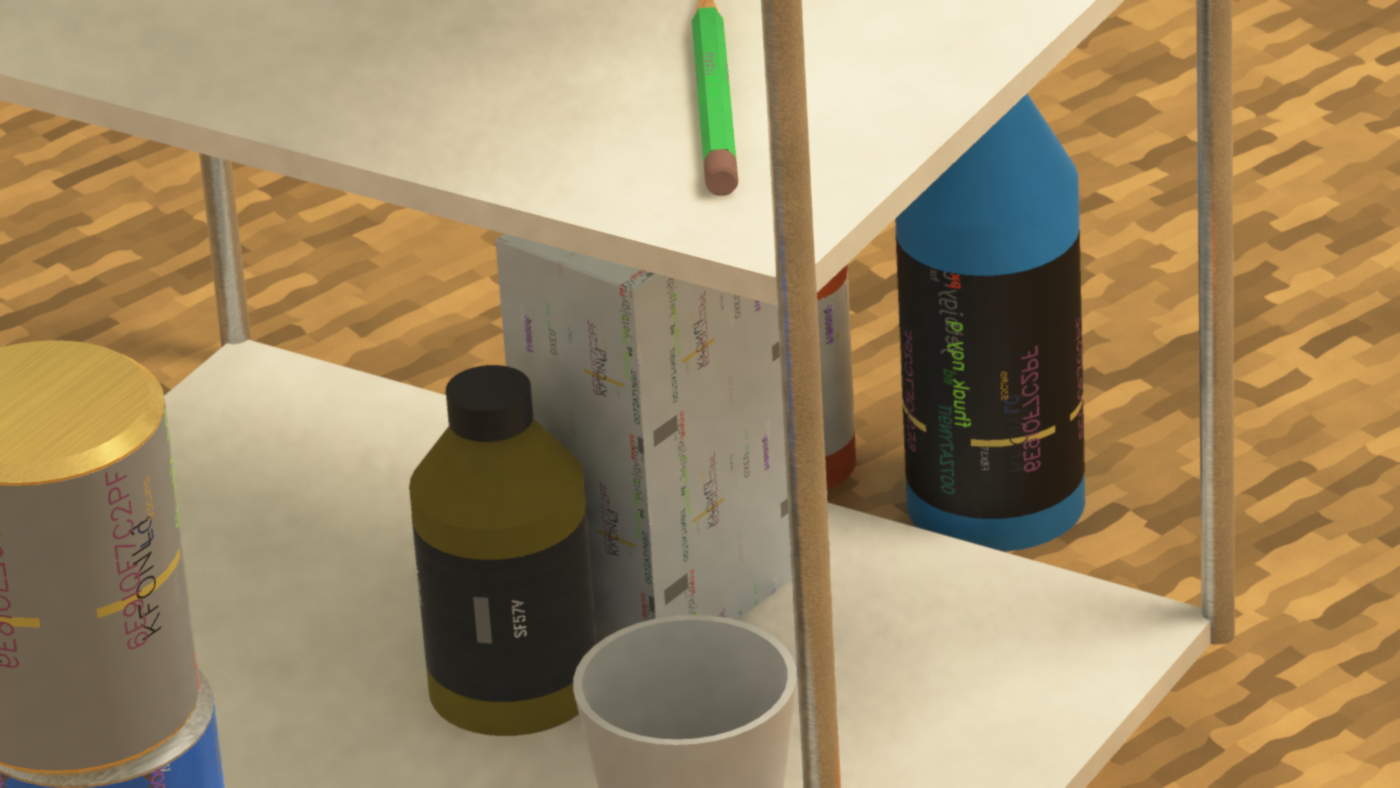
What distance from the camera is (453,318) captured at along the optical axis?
232.7 cm

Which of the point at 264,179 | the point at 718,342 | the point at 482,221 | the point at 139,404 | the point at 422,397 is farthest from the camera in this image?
the point at 264,179

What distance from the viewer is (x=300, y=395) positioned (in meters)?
2.265

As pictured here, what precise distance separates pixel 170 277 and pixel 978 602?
16.60 inches

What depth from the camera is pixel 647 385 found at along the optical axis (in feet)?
6.643

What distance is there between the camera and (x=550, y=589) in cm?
203.8

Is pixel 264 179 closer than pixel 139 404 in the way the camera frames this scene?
No

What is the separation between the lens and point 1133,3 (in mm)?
2519

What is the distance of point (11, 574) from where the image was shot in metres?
1.658

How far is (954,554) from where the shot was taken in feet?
7.045

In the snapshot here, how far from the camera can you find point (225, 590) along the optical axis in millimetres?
2153

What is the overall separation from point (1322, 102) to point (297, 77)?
0.689 metres

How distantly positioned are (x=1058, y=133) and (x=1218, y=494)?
1.265 feet

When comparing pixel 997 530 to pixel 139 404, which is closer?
pixel 139 404

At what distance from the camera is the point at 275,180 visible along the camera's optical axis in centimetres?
242.9

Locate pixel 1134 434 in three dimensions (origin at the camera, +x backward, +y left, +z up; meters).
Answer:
(-2.228, -0.168, -0.016)

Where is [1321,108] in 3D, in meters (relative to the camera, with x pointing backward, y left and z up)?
(-2.433, -0.262, 0.120)

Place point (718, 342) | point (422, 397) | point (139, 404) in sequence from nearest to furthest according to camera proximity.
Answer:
point (139, 404) < point (718, 342) < point (422, 397)

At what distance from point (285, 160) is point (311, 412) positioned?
0.428m

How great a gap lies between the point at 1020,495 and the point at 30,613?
0.580m

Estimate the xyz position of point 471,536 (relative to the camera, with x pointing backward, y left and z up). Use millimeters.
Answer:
(-2020, 80, -50)

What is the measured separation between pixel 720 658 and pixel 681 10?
0.765 feet

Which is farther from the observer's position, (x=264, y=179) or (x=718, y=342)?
(x=264, y=179)
